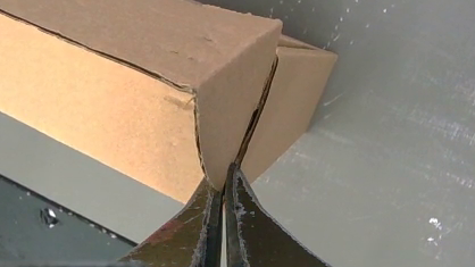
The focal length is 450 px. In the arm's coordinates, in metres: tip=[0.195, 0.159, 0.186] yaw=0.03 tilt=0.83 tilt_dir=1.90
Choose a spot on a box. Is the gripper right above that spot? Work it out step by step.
Box: pixel (149, 80)
Going straight down, the gripper lands at: (260, 154)
Gap right in the picture ≈ -0.023 m
Gap up in the picture ≈ 0.033 m
Picture right, in the arm's axes = (cos(yaw), sin(yaw)) = (cos(0.03), sin(0.03)) = (1.000, 0.030)
Picture up, in the arm's axes = (-sin(yaw), cos(yaw)) = (-0.030, 1.000)
Move = gap right × picture right + gap up × picture up = -0.023 × (1.000, 0.030) + 0.033 × (-0.030, 1.000) = (-0.024, 0.032) m
New position = tip + move = (0.195, 0.159) + (-0.024, 0.032) = (0.171, 0.191) m
Length of the move = √((-0.024)² + 0.032²) = 0.040 m
Lined up (within 0.02 m)? 0.040 ≥ 0.02, so no
